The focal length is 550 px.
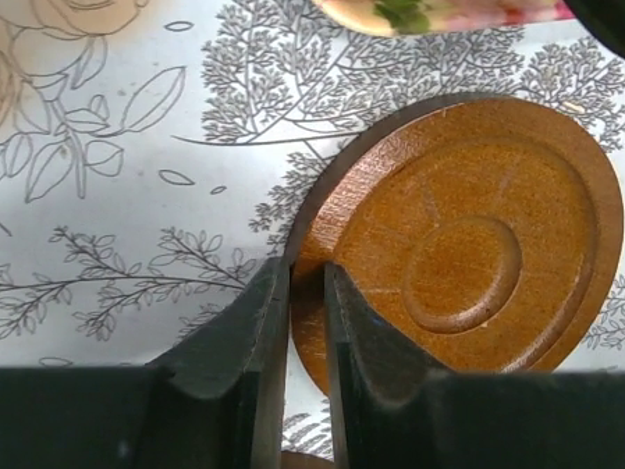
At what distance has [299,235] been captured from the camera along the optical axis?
148 mm

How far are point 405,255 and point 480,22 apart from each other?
65 millimetres

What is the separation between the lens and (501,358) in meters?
0.183

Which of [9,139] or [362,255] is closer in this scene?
[9,139]

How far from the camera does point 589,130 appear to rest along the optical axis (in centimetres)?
16.8

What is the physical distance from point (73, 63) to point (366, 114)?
0.074 m

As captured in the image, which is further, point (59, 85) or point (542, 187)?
point (542, 187)

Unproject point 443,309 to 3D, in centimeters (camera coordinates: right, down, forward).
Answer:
(4.0, 2.3, 17.0)

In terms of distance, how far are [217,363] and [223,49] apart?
0.266 ft

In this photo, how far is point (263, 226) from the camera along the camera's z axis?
0.496ft

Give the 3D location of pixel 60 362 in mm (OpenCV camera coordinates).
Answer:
(-70, 35, 152)

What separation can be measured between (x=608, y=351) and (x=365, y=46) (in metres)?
0.156

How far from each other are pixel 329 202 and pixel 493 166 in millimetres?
48

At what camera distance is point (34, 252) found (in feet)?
0.450

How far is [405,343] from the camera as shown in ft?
0.296

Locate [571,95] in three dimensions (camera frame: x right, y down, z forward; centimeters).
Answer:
(7.8, -4.2, 16.1)

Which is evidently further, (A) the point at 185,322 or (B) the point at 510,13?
(A) the point at 185,322

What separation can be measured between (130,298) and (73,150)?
4.3 cm

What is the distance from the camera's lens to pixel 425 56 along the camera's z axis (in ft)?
0.471

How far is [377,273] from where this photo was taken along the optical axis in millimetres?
156

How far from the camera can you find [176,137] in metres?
0.135
